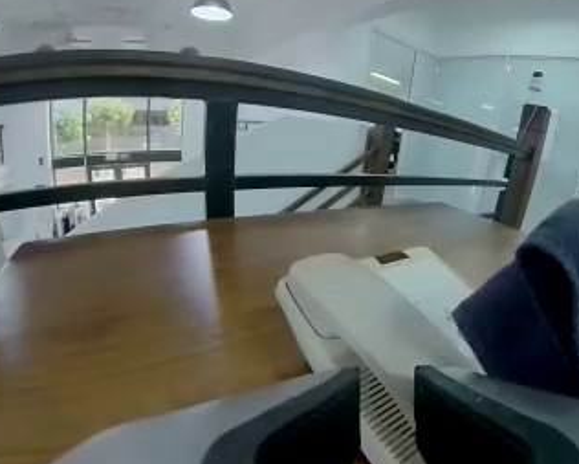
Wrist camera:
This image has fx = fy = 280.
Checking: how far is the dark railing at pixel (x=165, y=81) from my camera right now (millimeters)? It's 478 mm away.
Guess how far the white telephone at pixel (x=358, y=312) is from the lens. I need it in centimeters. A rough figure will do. About 14 cm.
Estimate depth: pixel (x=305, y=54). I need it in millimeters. Estimated at 4368 mm.
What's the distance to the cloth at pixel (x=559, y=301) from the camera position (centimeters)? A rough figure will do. 6 cm, roughly.
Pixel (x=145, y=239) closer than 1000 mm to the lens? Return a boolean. true
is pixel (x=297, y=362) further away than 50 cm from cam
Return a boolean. false
